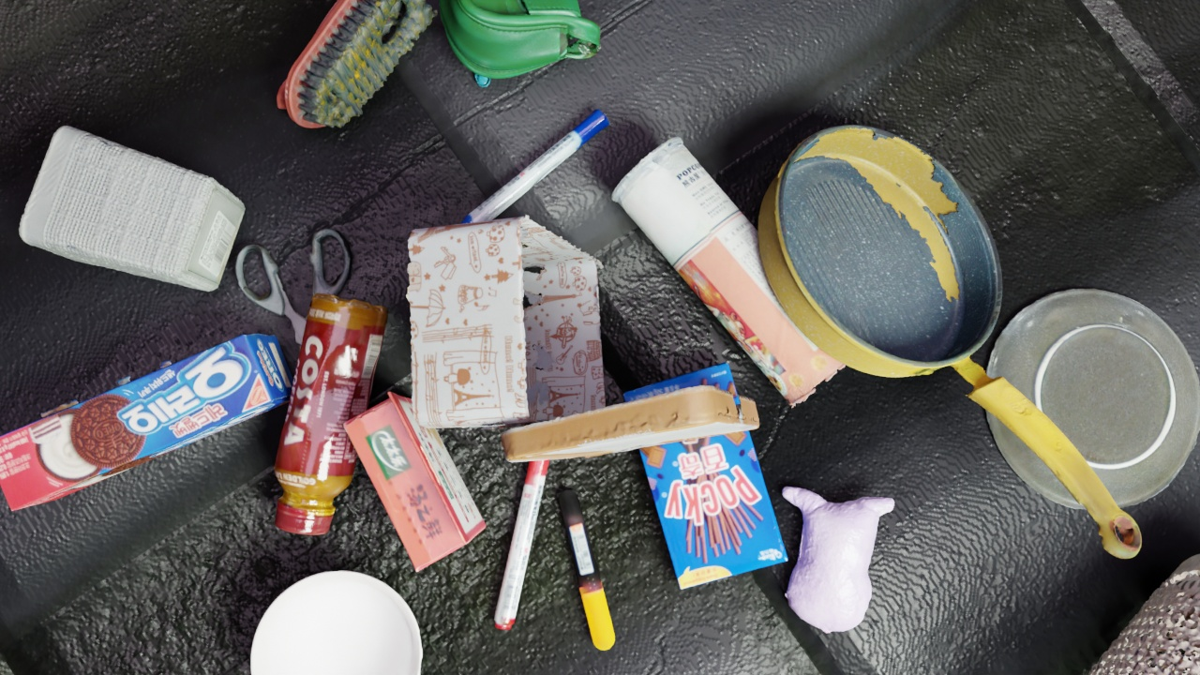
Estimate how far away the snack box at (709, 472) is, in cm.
66.2
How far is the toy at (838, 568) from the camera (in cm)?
65.7
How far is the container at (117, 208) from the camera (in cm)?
64.7
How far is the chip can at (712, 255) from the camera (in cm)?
66.2
